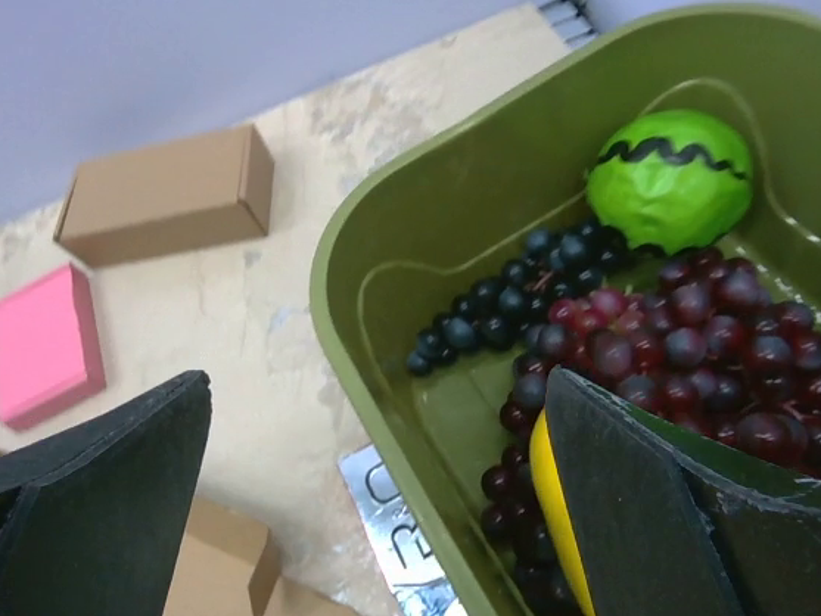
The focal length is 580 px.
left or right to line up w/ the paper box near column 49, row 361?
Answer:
Left
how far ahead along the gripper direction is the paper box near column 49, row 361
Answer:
Approximately 0.188 m
